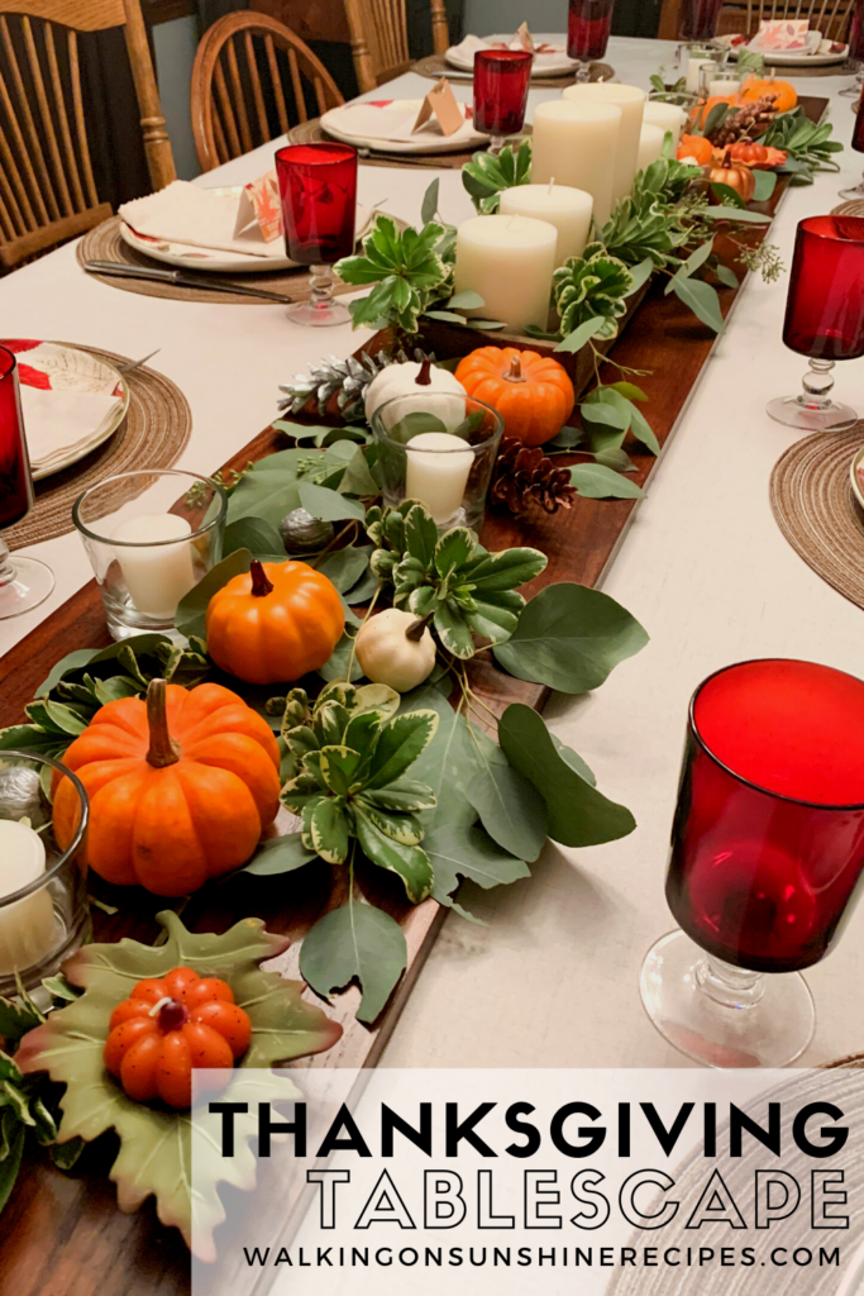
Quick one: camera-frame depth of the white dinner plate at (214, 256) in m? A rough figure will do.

Its depth is about 1.8 m.

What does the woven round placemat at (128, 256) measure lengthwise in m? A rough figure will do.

0.3 m.

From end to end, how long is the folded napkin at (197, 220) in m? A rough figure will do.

Looks like 0.2 m.

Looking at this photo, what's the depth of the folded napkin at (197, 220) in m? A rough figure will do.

Maybe 1.8 m.

